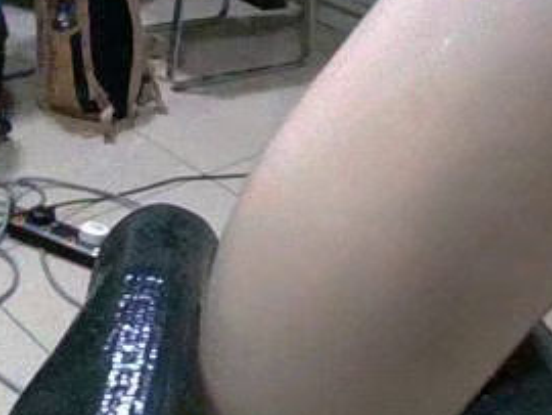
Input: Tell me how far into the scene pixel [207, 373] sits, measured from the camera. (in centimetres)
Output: 6.5 centimeters.
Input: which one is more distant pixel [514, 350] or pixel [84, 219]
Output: Pixel [84, 219].
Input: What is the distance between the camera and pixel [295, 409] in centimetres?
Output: 6.2 centimeters.
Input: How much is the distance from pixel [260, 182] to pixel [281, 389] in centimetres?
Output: 1.5 centimeters.
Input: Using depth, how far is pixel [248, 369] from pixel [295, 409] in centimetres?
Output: 0.5 centimeters.
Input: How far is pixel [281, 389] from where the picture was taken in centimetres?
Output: 6.1 centimeters.
